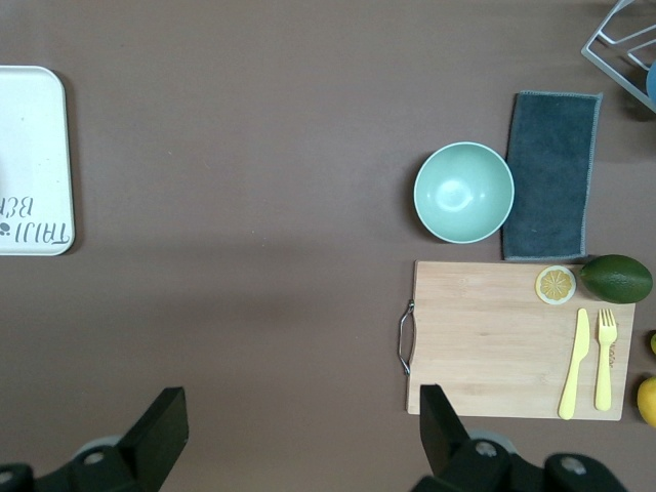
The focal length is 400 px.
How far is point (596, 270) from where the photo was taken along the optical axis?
20.90 inches

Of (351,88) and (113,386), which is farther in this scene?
(113,386)

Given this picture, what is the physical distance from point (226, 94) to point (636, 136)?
1.923 feet

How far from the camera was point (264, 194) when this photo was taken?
22.53 inches

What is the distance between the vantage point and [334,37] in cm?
54.7

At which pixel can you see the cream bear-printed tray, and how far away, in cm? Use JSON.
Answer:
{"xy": [32, 154], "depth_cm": 56.3}

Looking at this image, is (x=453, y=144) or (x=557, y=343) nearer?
(x=453, y=144)

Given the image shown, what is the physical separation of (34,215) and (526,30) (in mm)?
749

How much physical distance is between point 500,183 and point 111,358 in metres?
0.625

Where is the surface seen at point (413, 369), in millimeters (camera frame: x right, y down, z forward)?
(124, 182, 592)

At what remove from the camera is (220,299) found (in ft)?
1.937

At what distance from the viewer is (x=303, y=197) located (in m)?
0.573

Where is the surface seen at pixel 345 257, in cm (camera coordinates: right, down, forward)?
(2.3, 1.5, 58.3)

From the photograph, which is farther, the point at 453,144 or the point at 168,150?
the point at 168,150

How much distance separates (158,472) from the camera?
0.124m

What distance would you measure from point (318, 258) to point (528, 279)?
1.012ft

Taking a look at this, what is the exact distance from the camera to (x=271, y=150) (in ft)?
1.854

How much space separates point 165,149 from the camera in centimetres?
56.5
